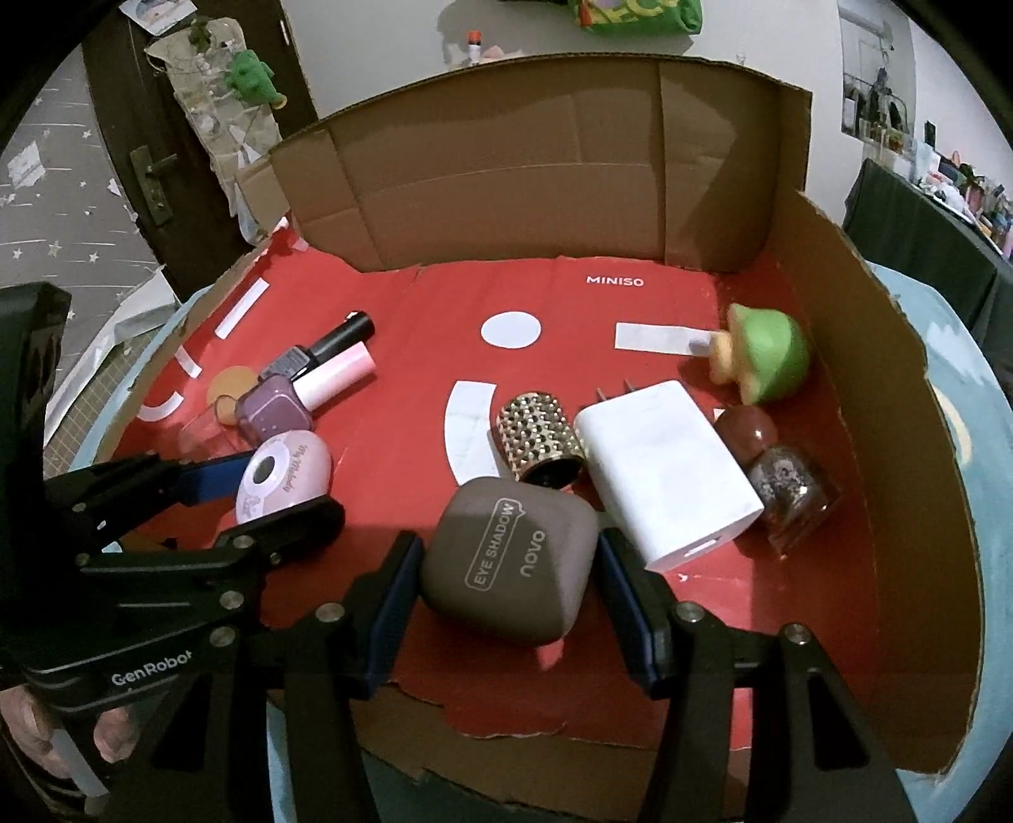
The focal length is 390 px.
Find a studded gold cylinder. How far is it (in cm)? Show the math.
Pixel: (543, 452)
Endpoints: (506, 460), (570, 426)
Size in pixels = √((570 − 506)² + (460 − 426)²) = 72 px
Actual size ≈ 2.5 cm
Depth = focal length × actual size ÷ size in pixels = 390 × 2.5 ÷ 72 = 13.5 cm
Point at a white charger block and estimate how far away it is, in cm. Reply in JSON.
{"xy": [666, 478], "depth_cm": 11.0}
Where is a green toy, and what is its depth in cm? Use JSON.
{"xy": [761, 352], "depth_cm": 12.8}
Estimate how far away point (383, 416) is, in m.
0.179
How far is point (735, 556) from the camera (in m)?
0.114
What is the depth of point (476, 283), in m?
0.238
